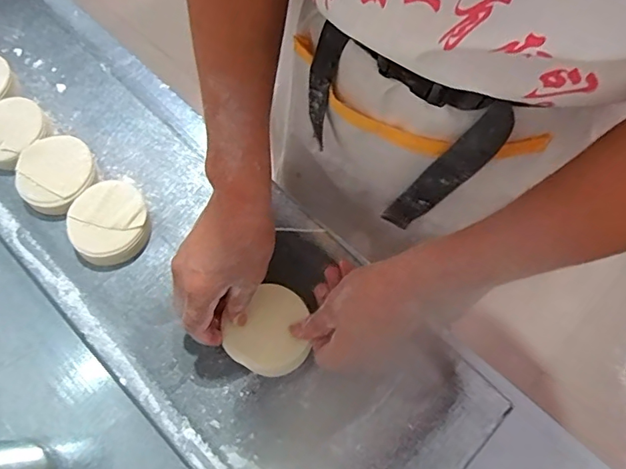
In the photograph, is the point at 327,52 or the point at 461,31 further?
the point at 327,52

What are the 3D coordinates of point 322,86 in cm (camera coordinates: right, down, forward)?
(0.8, -13.6, 44.7)

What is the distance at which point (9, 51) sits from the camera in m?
0.621

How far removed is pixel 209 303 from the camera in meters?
0.412

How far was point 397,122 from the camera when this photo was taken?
41.9cm

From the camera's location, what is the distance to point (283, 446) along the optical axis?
0.464 metres

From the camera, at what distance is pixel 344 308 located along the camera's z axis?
0.407 m

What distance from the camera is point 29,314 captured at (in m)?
0.511

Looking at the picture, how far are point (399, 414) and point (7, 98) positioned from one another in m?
0.587

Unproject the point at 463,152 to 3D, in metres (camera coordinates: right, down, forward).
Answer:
(0.120, -0.066, 0.401)

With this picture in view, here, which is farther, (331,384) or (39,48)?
(39,48)

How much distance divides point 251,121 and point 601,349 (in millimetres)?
1365

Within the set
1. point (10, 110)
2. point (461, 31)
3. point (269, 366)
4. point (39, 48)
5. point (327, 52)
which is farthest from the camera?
point (39, 48)

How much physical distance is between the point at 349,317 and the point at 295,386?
0.125 m

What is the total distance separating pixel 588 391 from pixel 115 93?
4.459ft

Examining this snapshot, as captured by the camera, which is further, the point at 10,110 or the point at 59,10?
the point at 59,10

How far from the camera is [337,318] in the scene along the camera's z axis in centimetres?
41.8

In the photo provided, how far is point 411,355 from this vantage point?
1.656 feet

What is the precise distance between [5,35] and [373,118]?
1.798ft

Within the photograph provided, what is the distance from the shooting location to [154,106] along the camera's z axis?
0.600 metres

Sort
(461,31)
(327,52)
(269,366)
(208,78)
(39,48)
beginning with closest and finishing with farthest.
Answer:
(461,31) → (208,78) → (327,52) → (269,366) → (39,48)

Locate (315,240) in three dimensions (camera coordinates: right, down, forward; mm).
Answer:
(2, 7, 550)

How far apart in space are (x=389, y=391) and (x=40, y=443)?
355 millimetres
